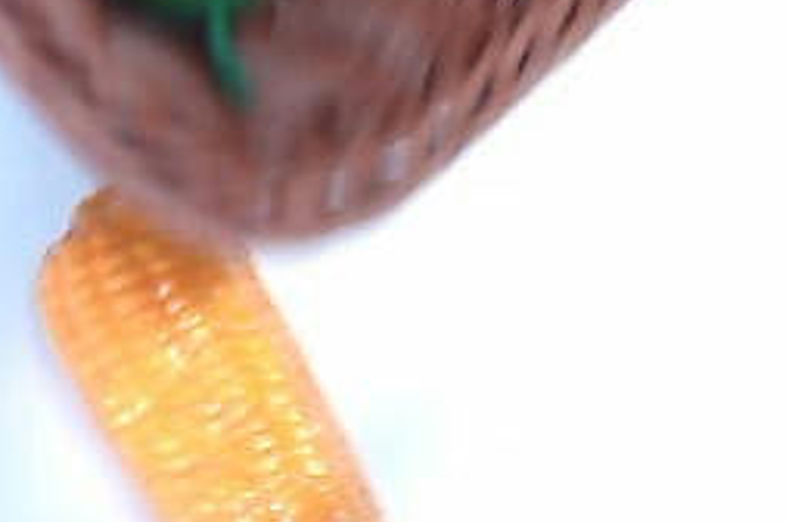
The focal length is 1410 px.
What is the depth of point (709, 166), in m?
0.37
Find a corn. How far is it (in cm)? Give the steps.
Location: (166, 327)
Edges: (160, 517), (330, 420)
Apparent span = √((330 - 160)² + (517 - 420)²) = 196 px
Physical span ≈ 3.9 cm
Distance = focal length · physical span / apparent span = 1410 · 3.9 / 196 = 28.1 cm
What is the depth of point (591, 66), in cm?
36.6
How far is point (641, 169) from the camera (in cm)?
36.3
